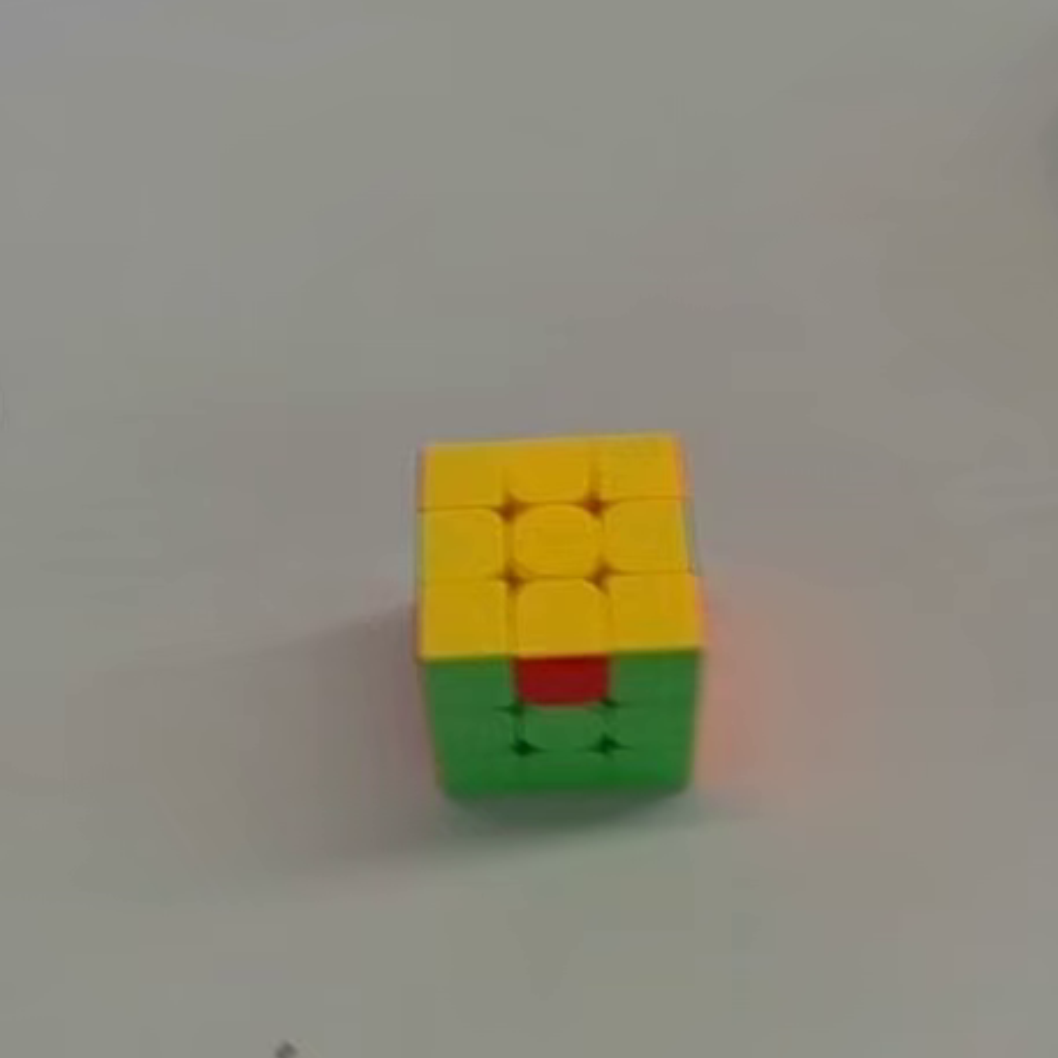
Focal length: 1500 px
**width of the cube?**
~2 in

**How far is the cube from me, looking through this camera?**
~12 in

